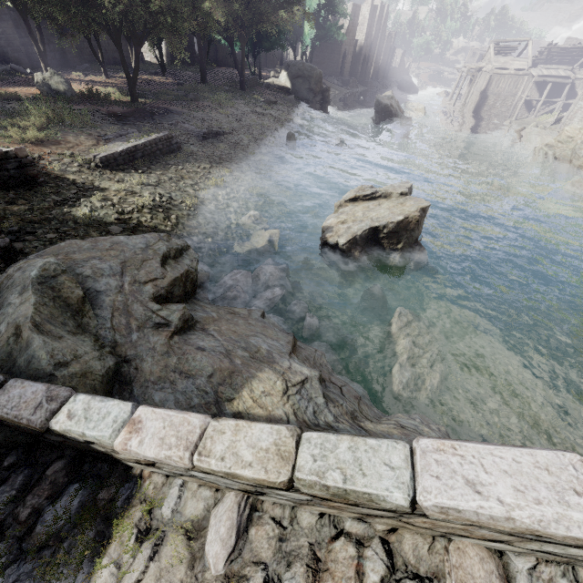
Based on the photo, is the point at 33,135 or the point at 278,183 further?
the point at 278,183

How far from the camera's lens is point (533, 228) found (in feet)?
48.6

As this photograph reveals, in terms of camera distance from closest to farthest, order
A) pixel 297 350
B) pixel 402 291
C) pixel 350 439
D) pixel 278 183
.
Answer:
pixel 350 439 < pixel 297 350 < pixel 402 291 < pixel 278 183

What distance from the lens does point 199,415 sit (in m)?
2.21

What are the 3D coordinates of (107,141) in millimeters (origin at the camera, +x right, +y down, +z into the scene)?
(-6827, -5546, 10789)

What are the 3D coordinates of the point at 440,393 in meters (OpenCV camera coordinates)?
(3.32, 2.26, 6.50)

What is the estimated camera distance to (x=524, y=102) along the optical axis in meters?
42.9

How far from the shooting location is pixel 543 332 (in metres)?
8.12

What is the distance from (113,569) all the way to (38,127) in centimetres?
1338

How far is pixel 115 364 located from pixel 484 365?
789cm

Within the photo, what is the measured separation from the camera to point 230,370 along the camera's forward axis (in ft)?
12.4

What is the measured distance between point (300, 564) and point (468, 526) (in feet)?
3.57

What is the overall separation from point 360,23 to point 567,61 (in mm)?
34493

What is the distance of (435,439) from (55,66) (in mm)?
36027

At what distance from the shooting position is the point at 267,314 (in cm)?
637

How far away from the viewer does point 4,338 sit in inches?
129

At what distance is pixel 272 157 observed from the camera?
15.4 m

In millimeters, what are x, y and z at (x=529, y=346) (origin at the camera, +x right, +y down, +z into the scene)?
(6336, 1466, 7754)

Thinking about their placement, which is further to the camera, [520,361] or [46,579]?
[520,361]

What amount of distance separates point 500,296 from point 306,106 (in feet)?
96.4

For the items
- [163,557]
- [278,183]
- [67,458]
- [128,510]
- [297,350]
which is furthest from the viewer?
[278,183]

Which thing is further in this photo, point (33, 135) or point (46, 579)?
point (33, 135)

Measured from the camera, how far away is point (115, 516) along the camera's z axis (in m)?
2.37
